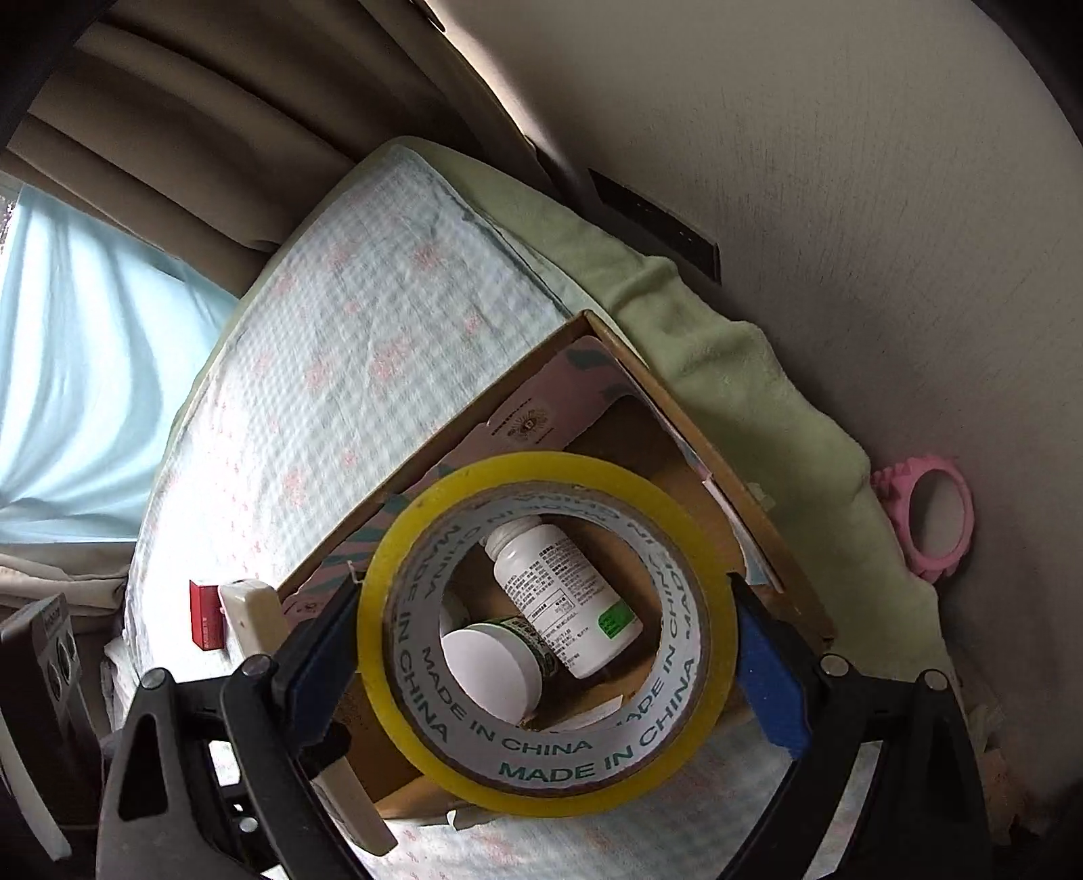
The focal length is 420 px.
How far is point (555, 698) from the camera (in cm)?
23.4
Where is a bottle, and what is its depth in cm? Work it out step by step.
Pixel: (547, 575)
Endpoints: (525, 618), (590, 562)
Apparent size = sqrt((590 - 525)**2 + (618 - 562)**2) = 86 px
Actual size ~ 4.7 cm
Distance from the camera = focal length * actual size / apparent size = 420 * 4.7 / 86 = 23.0 cm
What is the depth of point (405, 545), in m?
0.096
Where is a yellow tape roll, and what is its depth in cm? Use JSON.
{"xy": [505, 768], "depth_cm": 8.9}
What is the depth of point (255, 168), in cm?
40.8
